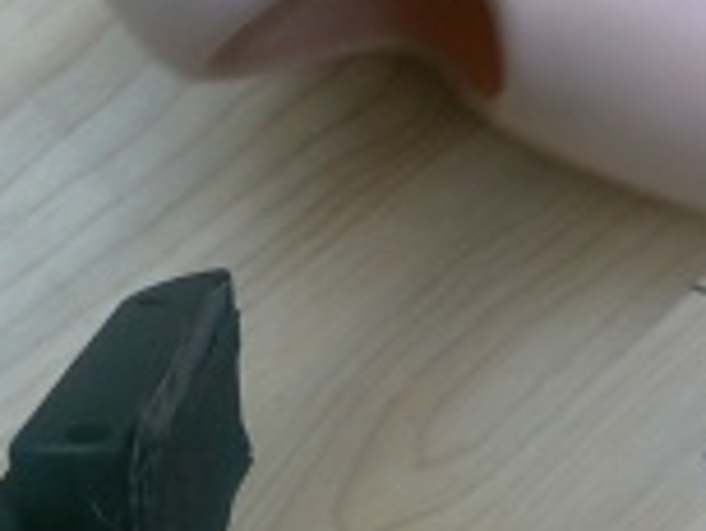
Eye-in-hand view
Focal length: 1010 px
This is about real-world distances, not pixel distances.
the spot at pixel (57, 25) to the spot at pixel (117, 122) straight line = 1 inch
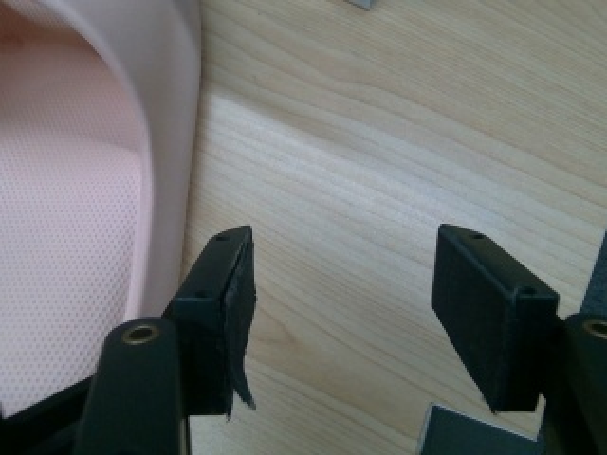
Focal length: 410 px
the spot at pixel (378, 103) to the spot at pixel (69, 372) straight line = 7 inches
